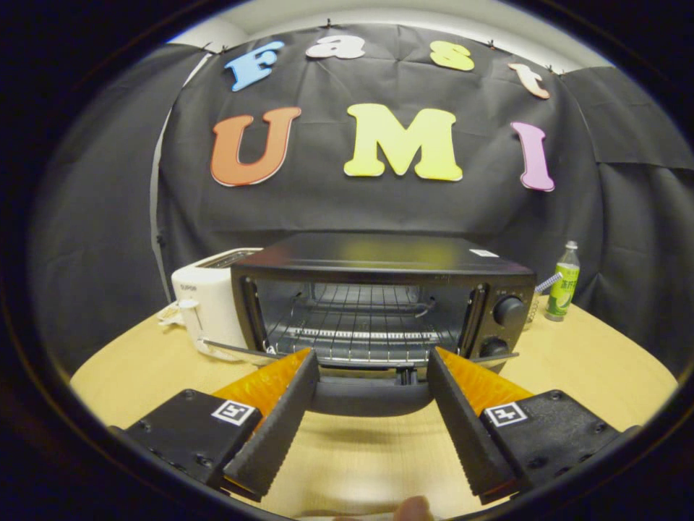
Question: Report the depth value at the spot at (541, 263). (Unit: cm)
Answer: around 61.2 cm

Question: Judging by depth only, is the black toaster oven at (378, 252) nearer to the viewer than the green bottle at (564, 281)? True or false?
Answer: true

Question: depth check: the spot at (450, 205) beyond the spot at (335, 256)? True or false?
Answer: true

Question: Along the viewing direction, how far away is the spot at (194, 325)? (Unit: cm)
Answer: around 29.0 cm

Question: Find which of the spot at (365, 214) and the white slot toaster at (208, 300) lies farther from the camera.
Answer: the spot at (365, 214)

